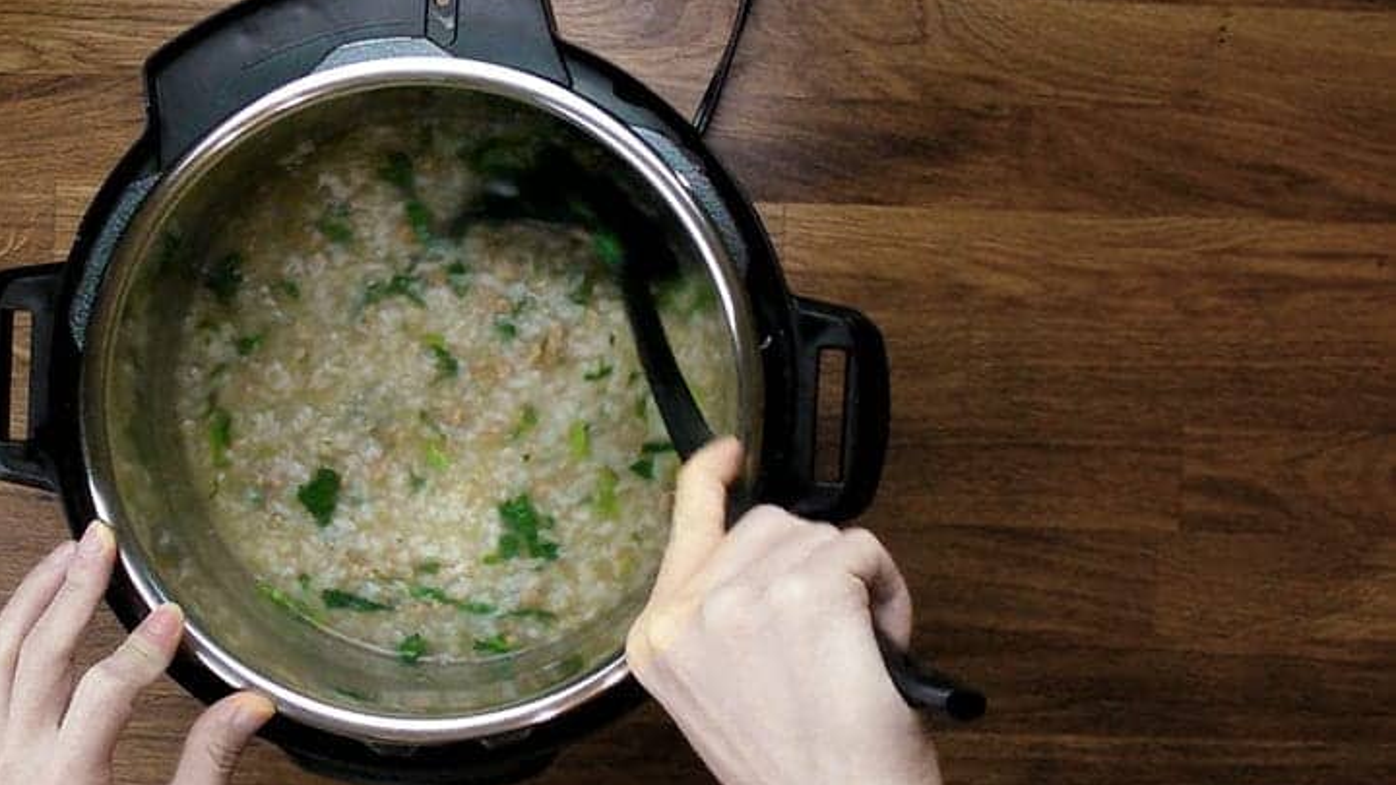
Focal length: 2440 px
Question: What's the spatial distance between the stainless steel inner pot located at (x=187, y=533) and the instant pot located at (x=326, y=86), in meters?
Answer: Approximately 0.190m.

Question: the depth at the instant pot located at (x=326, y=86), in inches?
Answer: Approximately 32.9in.

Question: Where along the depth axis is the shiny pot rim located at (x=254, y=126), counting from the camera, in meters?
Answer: Approximately 0.839m.

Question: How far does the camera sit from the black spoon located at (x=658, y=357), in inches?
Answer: Approximately 35.9in.

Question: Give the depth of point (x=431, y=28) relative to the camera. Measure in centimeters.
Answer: Approximately 86.3cm.

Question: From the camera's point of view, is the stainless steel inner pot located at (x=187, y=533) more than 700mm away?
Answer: Yep.

